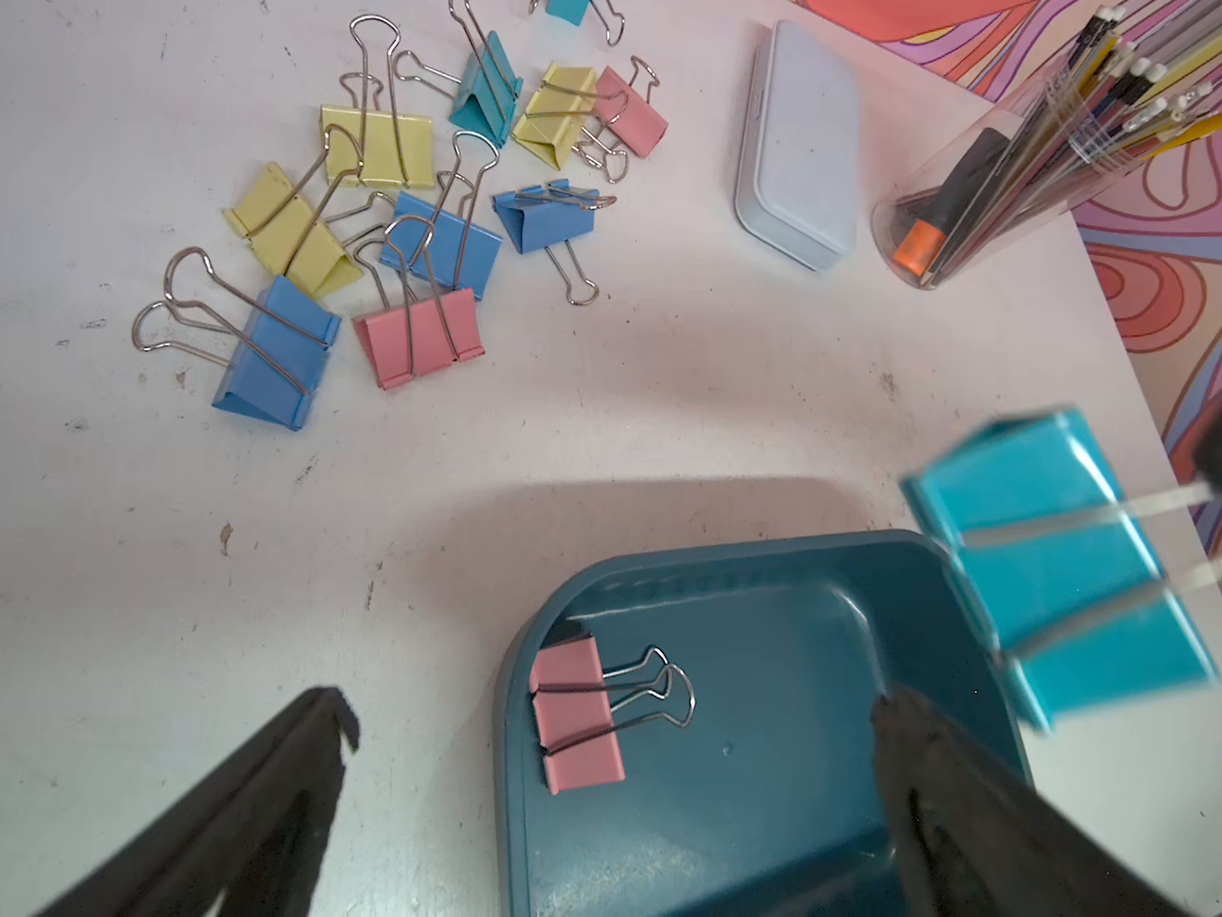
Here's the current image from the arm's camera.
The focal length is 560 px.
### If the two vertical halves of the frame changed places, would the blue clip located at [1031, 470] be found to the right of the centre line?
no

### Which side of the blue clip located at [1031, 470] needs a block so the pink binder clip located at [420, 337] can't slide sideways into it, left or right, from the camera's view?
left

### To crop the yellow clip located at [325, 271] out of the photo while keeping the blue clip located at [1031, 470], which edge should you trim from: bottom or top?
top

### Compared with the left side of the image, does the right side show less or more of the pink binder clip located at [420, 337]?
less

